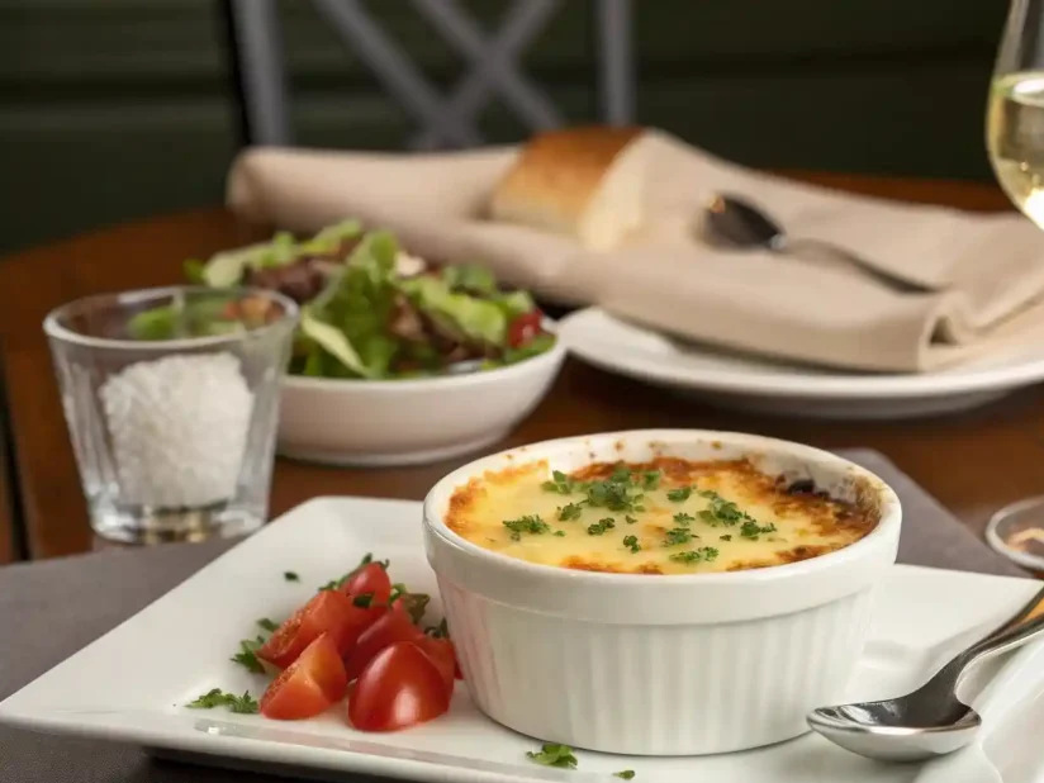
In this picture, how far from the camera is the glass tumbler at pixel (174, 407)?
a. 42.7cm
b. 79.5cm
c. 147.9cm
b
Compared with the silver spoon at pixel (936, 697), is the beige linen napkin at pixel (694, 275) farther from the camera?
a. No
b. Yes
b
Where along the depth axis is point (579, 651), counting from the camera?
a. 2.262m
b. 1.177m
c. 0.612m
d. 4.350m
c
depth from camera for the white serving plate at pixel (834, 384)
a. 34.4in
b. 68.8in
a
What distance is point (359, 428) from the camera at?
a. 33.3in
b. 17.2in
a
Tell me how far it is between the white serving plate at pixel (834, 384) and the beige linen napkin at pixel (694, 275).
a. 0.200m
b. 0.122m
b
